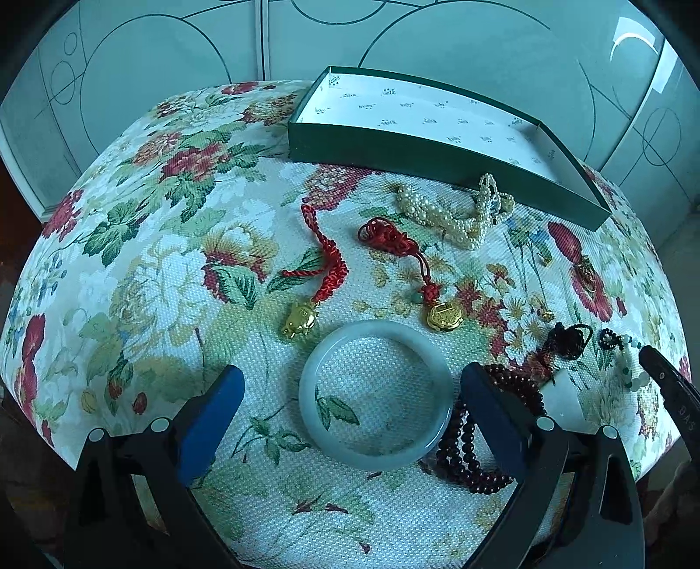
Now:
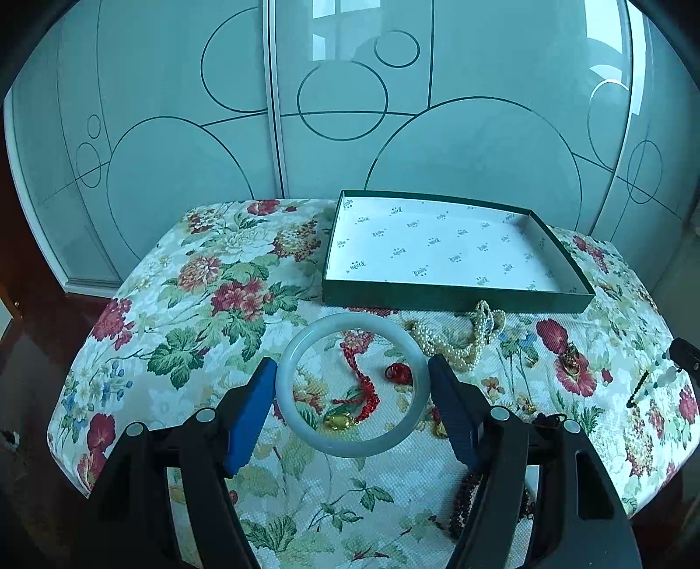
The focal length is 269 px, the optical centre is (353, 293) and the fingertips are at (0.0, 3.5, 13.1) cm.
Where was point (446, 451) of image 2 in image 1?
[440, 352]
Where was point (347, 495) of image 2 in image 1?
[288, 407]
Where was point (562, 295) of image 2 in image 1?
[578, 197]
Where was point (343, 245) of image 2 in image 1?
[323, 112]
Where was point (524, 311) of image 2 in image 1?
[534, 206]
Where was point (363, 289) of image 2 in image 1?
[340, 137]
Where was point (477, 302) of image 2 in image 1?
[482, 175]
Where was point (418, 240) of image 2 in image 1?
[412, 117]
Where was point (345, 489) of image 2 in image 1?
[287, 397]
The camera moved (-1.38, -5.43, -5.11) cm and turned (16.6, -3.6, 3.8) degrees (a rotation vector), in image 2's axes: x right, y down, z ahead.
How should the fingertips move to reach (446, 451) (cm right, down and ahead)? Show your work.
Same point in image 1: (440, 352)
Lens distortion: too large to triangulate
Depth ~ 16.3 cm
Right of the camera ~ 6.8 cm
Down from the camera ~ 11.6 cm
Offset = (right, down, depth) - fingertips = (6.8, 11.6, 16.3) - (0.0, 3.5, 13.1) = (6.8, 8.1, 3.2) cm
Between the fingers? no
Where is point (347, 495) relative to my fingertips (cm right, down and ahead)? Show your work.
Same point in image 1: (288, 407)
Lens distortion: significant, but it mostly cancels in the depth
With the camera's turn undone = (288, 407) rotated by (-16.6, 3.6, -3.8) degrees = (307, 517)
Shift in x = 307 - 347 = -40 px
Pixels from centre = 307 - 353 = -46 px
Depth = (focal length * move right - pixels from centre * move ahead) / shift = (269 * (-1.38) - (-46) * (-5.11)) / (-40) = (-371.22 - 235.06) / (-40) = -606.28 / (-40) = 15.2 cm
Right of the camera ~ -0.4 cm
Down from the camera ~ 14.5 cm
Offset = (right, down, depth) - fingertips = (-0.4, 14.5, 15.2) - (0.0, 3.5, 13.1) = (-0.4, 11.0, 2.1) cm
Between the fingers? no
